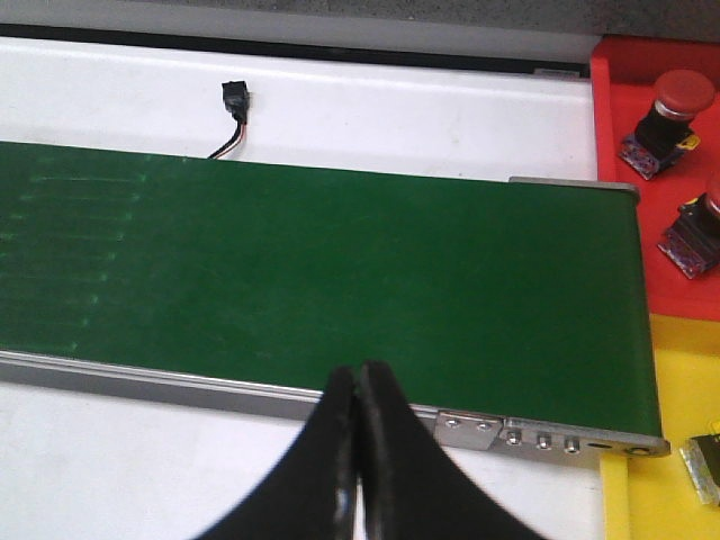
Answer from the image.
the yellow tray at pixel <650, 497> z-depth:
31.9 cm
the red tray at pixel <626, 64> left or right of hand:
right
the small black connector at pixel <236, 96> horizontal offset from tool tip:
left: 10.9 cm
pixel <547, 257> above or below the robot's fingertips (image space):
above
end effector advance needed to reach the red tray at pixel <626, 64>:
38.6 cm
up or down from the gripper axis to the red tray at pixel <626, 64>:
up
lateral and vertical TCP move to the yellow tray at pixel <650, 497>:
right: 16.4 cm, then down: 16.9 cm
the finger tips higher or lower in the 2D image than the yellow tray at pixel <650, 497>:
higher
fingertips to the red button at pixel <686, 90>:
35.8 cm
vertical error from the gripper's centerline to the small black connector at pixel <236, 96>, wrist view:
up: 3.3 cm
